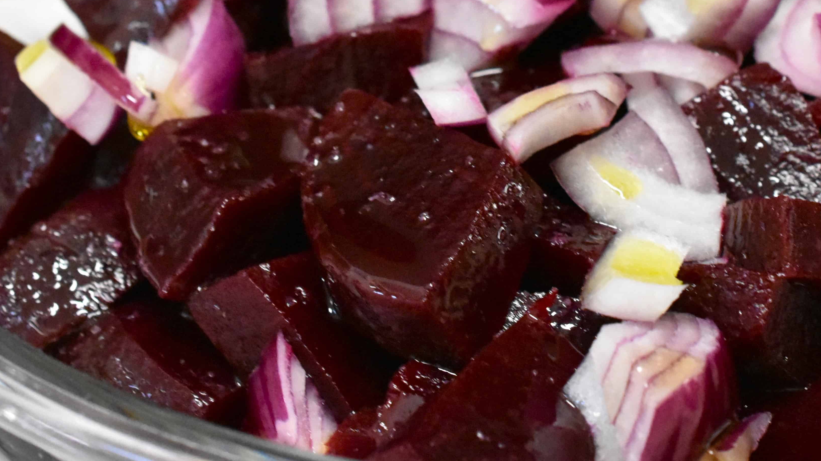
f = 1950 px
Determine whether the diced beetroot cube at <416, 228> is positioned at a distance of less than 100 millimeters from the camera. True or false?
false

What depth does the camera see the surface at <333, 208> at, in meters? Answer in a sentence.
The z-distance from the camera to the surface at <333, 208> is 0.230 meters.

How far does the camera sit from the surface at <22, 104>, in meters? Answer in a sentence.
The depth of the surface at <22, 104> is 0.260 meters.

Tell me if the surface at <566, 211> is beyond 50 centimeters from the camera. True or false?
false

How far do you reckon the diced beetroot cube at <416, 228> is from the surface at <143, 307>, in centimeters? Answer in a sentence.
The estimated distance from the surface at <143, 307> to the diced beetroot cube at <416, 228> is 4.0 centimeters.

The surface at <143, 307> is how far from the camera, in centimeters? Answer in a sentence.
Relative to the camera, the surface at <143, 307> sits at a depth of 24.2 centimeters.

